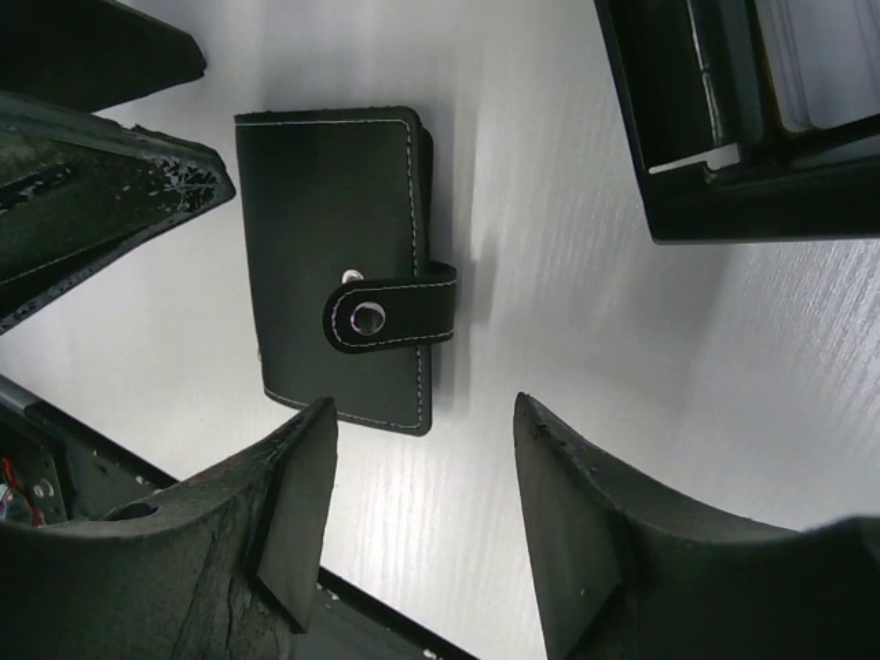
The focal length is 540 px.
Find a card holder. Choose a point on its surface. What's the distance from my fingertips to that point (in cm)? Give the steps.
Where the fingertips would meet: pixel (426, 407), depth ~ 14.9 cm
Card holder: pixel (352, 299), depth ~ 15.1 cm
Forward = object depth - fingertip depth = 15.1 - 14.9 = 0.2 cm
Right of the fingertips ~ -2.1 cm
Down from the fingertips ~ -3.0 cm
Straight-line distance = sqrt(forward**2 + right**2 + down**2) = sqrt(0.2**2 + (-2.1)**2 + (-3.0)**2) = 3.7 cm
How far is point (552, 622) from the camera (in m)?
0.103
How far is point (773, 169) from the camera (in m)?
0.081
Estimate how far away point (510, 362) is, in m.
0.173
